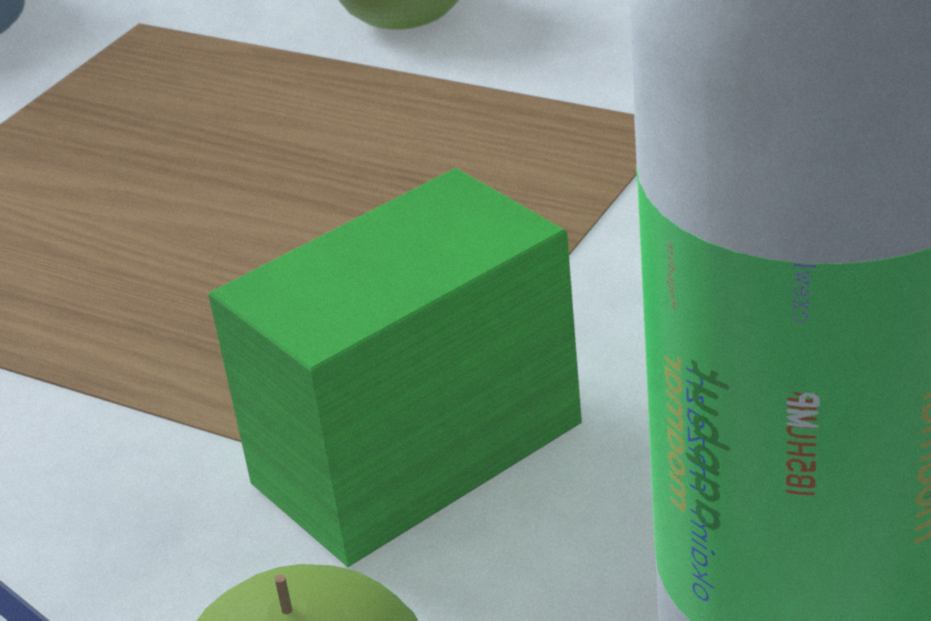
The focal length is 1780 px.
**nearer the camera? pixel <486, 450> or pixel <681, 604>
1: pixel <486, 450>
2: pixel <681, 604>**
2

**What depth would a depth sensor at the camera report for pixel <670, 171>?
1: 709 millimetres
2: 343 millimetres
3: 3019 millimetres
4: 1463 millimetres**
2

**Give me the range from the camera to pixel <324, 425>.
1: 464 millimetres
2: 281 millimetres
3: 765 millimetres
4: 170 millimetres**
1

**Tell me how far into the scene the block located at <401, 360> sits, measured from the camera.
1: 472 millimetres
2: 999 millimetres
3: 223 millimetres**
1

